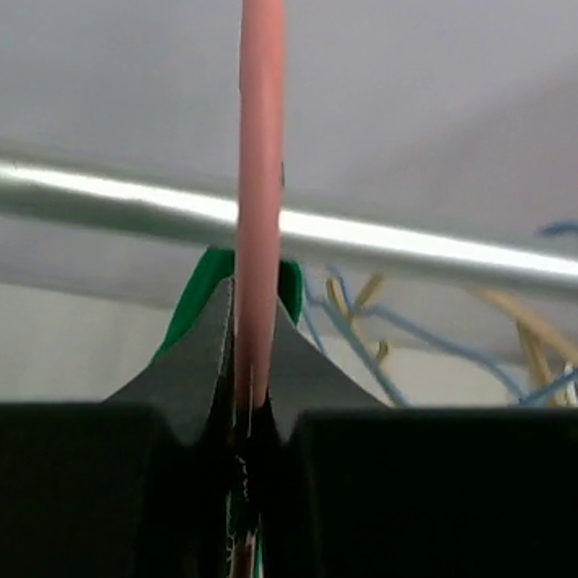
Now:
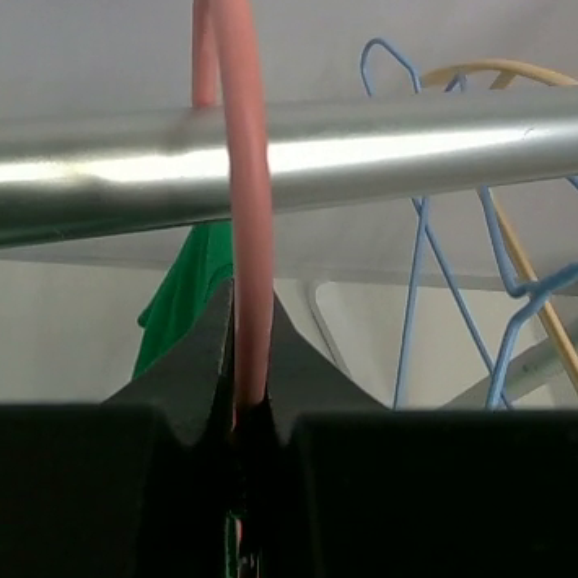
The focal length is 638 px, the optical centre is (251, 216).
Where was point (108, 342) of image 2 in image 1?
[122, 367]
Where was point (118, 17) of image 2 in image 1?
[170, 82]
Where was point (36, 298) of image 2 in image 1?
[61, 322]
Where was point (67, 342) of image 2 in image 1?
[86, 363]
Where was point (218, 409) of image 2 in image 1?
on the gripper
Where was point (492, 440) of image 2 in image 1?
on the gripper
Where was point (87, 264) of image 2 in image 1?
[108, 297]
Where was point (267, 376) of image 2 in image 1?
on the gripper
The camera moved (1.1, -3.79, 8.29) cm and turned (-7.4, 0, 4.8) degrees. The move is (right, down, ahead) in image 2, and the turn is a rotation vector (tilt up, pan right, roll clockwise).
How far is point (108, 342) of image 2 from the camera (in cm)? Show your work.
In image 1: (122, 367)
Lens distortion: small
Without the rotation = (122, 367) rotated by (7.4, 0, -4.8) degrees = (134, 292)
Parallax in y = 292 − 342 = -50 px
Pixels from centre = 292 − 216 = 76 px
Depth = (focal length × move down − pixels from centre × move ahead) ÷ parallax = (638 × (-3.79) − 76 × 8.29) ÷ (-50) = (-2418.02 − 630.04) ÷ (-50) = -3048.06 ÷ (-50) = 61.0 cm
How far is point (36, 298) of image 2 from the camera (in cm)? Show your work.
In image 1: (61, 322)
Lens distortion: small
Without the rotation = (61, 322) rotated by (7.4, 0, -4.8) degrees = (70, 254)
Parallax in y = 254 − 298 = -44 px
Pixels from centre = 254 − 216 = 38 px
Depth = (focal length × move down − pixels from centre × move ahead) ÷ parallax = (638 × (-3.79) − 38 × 8.29) ÷ (-44) = (-2418.02 − 315.02) ÷ (-44) = -2733.04 ÷ (-44) = 62.1 cm
